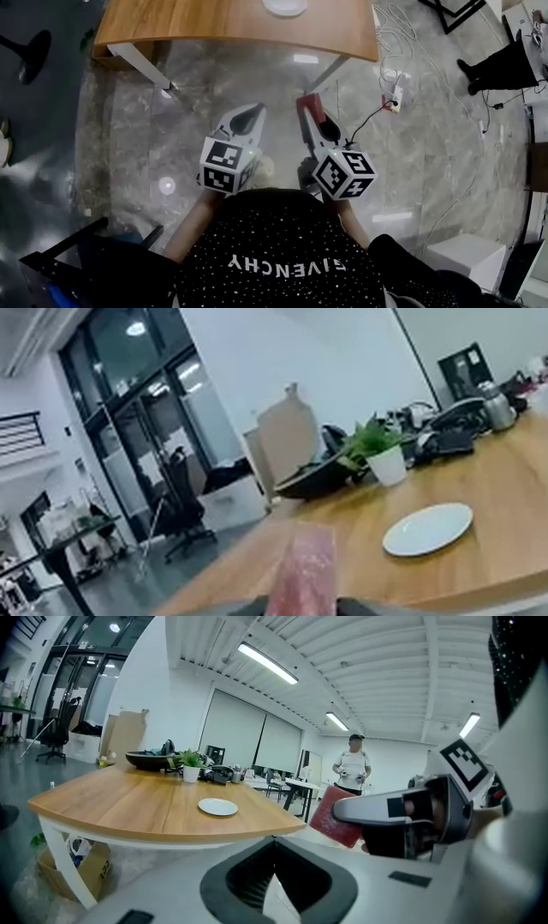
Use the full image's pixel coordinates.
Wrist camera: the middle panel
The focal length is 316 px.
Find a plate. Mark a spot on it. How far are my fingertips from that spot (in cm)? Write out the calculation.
Where the fingertips would meet: at (289, 602), depth: about 10.7 cm
Plate: at (429, 529), depth: about 50.5 cm
Forward = object depth - fingertip depth = 50.5 - 10.7 = 39.8 cm
Right of the fingertips: about 20.9 cm
Down from the fingertips: about 7.4 cm
Straight-line distance = sqrt(forward^2 + right^2 + down^2) = sqrt(39.8^2 + 20.9^2 + 7.4^2) = 45.6 cm
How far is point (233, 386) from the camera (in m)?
3.949
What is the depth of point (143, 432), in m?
4.597
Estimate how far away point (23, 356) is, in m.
4.614
